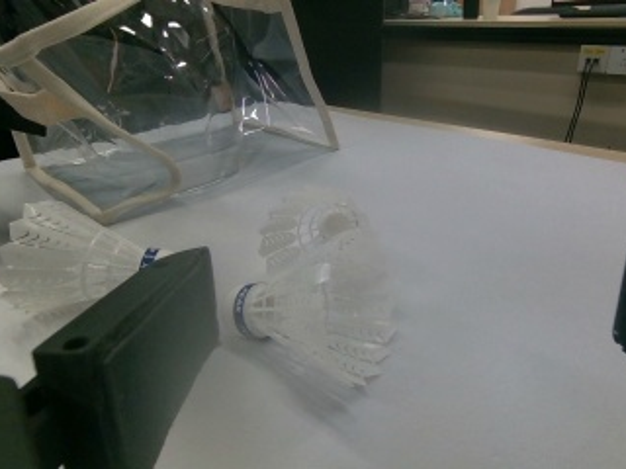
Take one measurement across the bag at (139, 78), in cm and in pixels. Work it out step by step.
Real span: about 21.2 cm
Edges: (26, 116), (295, 27)
Apparent span = sqrt((295 - 26)^2 + (116 - 27)^2) = 283 px
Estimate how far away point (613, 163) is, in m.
0.399
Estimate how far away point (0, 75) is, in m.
0.257
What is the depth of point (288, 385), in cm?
18.0
